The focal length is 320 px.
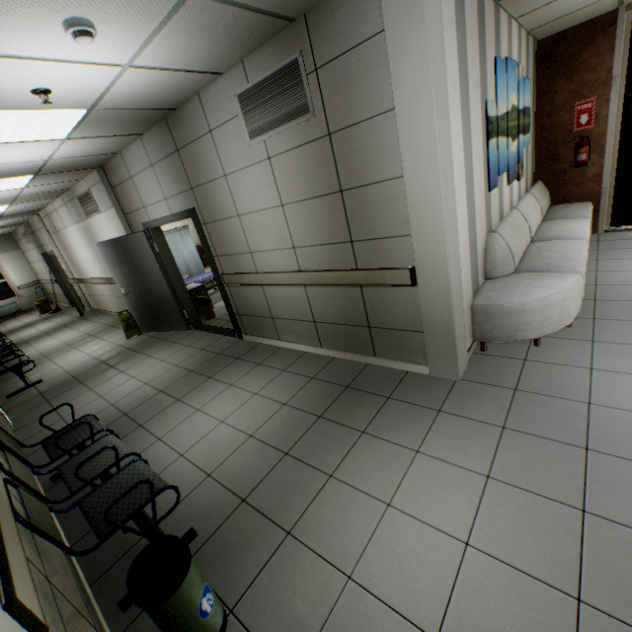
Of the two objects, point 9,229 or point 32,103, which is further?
point 9,229

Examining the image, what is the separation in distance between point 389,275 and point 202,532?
2.60 metres

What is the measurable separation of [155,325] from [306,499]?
565 centimetres

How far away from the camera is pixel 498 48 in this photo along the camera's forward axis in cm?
349

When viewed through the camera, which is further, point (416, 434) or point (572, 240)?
point (572, 240)

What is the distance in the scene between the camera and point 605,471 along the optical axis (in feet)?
6.59

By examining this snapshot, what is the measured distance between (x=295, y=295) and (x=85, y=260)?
26.0 ft

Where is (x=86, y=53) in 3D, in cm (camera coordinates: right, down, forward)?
(-162, -185, 223)

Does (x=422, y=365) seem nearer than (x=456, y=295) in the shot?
No

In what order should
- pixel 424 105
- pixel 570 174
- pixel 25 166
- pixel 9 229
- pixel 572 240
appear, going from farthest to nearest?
1. pixel 9 229
2. pixel 570 174
3. pixel 25 166
4. pixel 572 240
5. pixel 424 105

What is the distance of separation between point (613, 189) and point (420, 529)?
269 inches

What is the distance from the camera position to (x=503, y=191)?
4145mm

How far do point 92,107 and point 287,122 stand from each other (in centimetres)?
199

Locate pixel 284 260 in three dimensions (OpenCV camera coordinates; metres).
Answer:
(-0.38, -0.69, 3.91)

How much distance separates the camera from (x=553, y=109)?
17.9 feet

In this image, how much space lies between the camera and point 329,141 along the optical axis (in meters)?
2.86

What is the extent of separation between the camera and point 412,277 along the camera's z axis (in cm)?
290

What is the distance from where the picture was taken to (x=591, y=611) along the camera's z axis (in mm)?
1465

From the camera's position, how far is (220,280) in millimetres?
4977

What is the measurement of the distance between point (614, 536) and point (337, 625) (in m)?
1.55

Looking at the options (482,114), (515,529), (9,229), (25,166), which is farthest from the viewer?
(9,229)

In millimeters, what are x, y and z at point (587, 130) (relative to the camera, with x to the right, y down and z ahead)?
(4564, -3117, 5320)

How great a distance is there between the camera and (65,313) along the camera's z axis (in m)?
11.7
